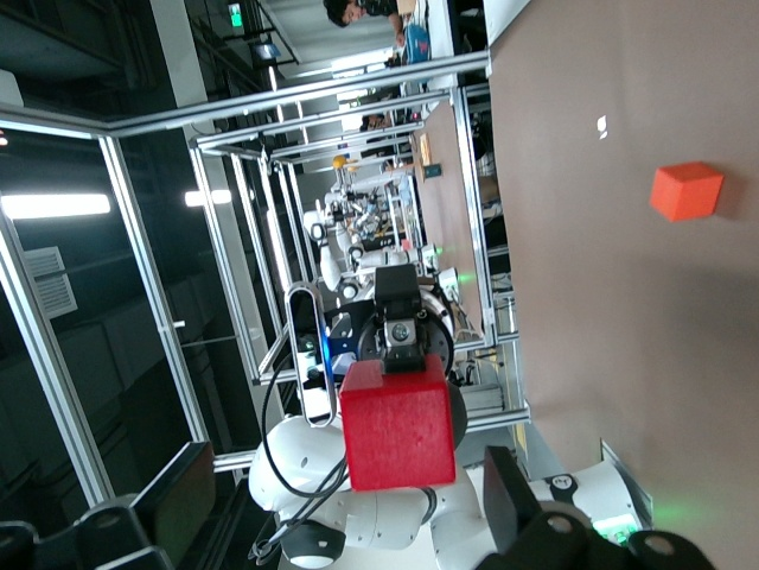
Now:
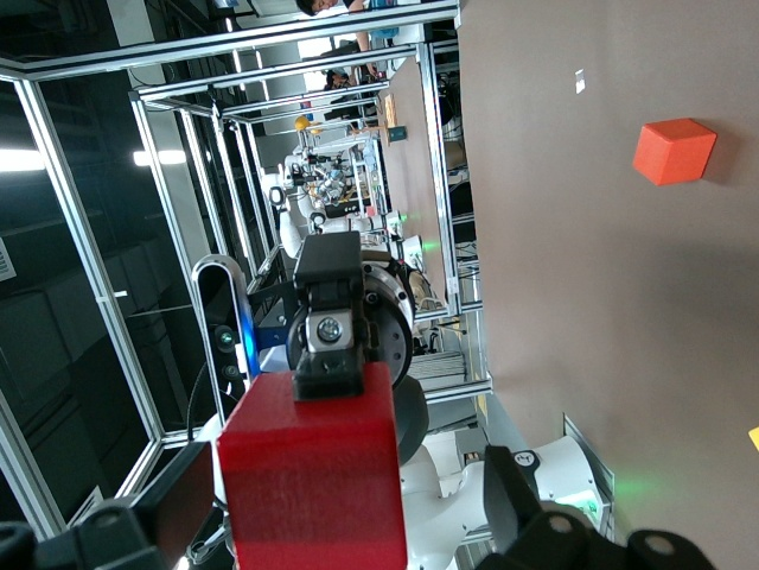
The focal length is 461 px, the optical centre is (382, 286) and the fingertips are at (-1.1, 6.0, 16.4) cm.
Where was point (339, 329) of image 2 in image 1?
[407, 331]
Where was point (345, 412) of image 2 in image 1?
[415, 380]
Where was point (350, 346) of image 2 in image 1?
[414, 342]
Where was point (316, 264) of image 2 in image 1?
[388, 287]
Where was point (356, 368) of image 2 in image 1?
[420, 355]
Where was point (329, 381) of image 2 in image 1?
[404, 362]
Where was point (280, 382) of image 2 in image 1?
[369, 365]
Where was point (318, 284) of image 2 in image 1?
[390, 301]
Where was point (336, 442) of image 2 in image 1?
[411, 395]
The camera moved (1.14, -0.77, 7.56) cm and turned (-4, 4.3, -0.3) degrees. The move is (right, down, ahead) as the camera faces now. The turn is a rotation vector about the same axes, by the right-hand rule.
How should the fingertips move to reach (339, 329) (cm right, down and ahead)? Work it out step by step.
In image 1: (407, 331)
Lens distortion: small
With the camera's turn undone = (407, 331) rotated by (4, -4.3, 0.3) degrees = (372, 299)
Shift in x = 372 - 339 = 33 px
Pixels from centre = 372 - 382 = -10 px
Depth = (focal length * move right - pixels from centre * move ahead) / shift = (461 * 1.14 - (-10) * 7.56) / 33 = (525.54 - (-75.6)) / 33 = 601.14 / 33 = 18.2 cm
Right of the camera = (x - centre x) * depth / focal length = (339 - 382) * 18.2 / 461 = -1.7 cm
Down from the camera = (y - centre y) * depth / focal length = (329 - 286) * 18.2 / 461 = 1.7 cm
From the fingertips = (right, down, depth) - fingertips = (-1.7, 1.7, 18.2) - (-1.1, 6.0, 16.4) = (-0.6, -4.3, 1.8) cm
Between the fingers? no
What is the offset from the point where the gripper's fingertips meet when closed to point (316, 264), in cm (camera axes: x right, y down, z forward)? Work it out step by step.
In image 1: (388, 287)
Lens distortion: small
With the camera's turn undone = (388, 287) rotated by (4, -4.3, 0.3) degrees = (353, 255)
Shift in x = 353 - 316 = 37 px
Pixels from centre = 353 - 382 = -29 px
Depth = (focal length * move right - pixels from centre * move ahead) / shift = (461 * 1.14 - (-29) * 7.56) / 37 = (525.54 - (-219.24)) / 37 = 744.78 / 37 = 20.1 cm
Right of the camera = (x - centre x) * depth / focal length = (316 - 382) * 20.1 / 461 = -2.9 cm
Down from the camera = (y - centre y) * depth / focal length = (264 - 286) * 20.1 / 461 = -1.0 cm
From the fingertips = (right, down, depth) - fingertips = (-2.9, -1.0, 20.1) - (-1.1, 6.0, 16.4) = (-1.8, -7.0, 3.7) cm
Between the fingers? no
